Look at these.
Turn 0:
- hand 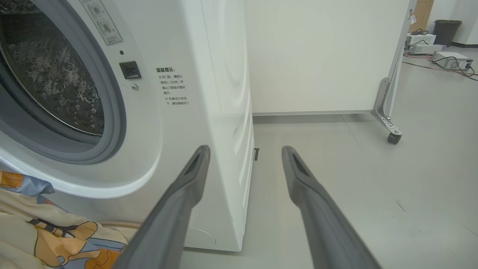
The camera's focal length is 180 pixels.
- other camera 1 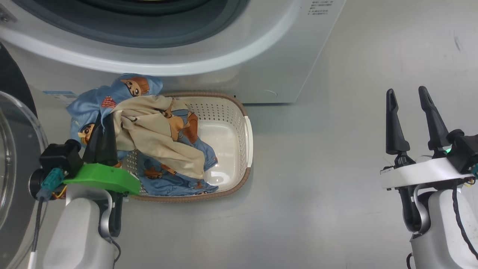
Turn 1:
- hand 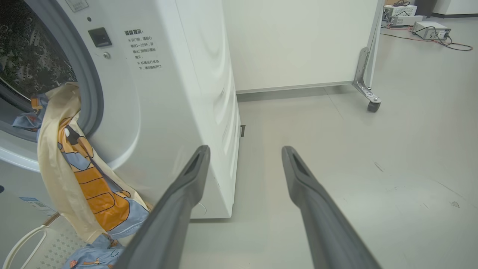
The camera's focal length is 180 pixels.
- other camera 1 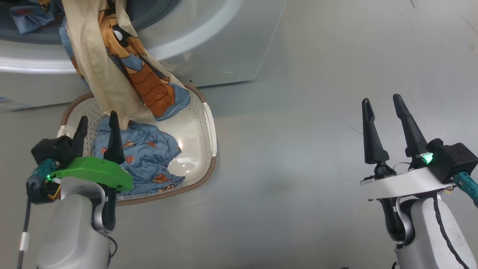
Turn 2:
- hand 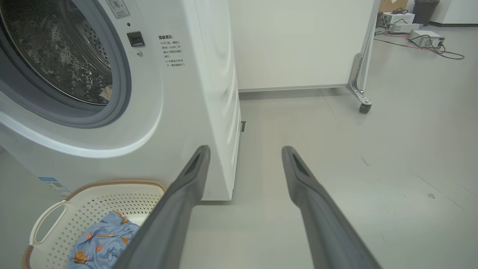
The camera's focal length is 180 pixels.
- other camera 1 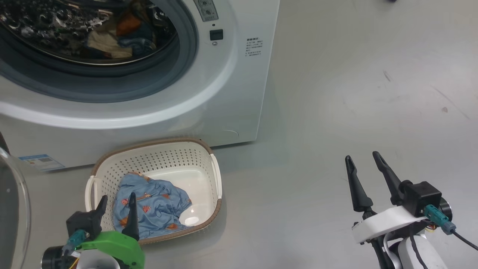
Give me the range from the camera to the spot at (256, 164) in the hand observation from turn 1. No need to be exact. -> 0.59 meters
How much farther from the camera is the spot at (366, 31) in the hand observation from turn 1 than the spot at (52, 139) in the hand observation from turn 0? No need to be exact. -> 0.35 meters
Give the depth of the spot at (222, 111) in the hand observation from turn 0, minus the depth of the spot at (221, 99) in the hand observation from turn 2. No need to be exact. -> -0.14 meters
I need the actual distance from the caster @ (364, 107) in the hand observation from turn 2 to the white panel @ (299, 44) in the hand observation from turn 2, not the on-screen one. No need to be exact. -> 0.39 meters
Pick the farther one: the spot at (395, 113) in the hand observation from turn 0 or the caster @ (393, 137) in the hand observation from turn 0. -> the spot at (395, 113) in the hand observation from turn 0
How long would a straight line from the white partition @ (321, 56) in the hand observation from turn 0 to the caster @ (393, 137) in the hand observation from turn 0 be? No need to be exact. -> 0.42 meters
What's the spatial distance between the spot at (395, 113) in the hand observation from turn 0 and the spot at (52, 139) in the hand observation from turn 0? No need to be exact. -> 1.26 meters
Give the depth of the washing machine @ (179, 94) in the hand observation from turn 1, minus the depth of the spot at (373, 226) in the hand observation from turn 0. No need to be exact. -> -0.21 meters
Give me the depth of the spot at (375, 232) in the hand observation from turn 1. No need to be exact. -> 0.39 meters
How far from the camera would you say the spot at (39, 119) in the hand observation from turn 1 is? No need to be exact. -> 0.32 meters
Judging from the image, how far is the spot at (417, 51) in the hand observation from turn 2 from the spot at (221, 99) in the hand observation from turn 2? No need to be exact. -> 1.81 meters
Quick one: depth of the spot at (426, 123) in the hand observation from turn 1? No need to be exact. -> 0.64 meters
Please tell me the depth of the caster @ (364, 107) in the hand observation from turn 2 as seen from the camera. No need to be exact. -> 0.78 meters
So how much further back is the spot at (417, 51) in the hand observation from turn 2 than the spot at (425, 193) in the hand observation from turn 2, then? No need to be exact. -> 0.88 meters
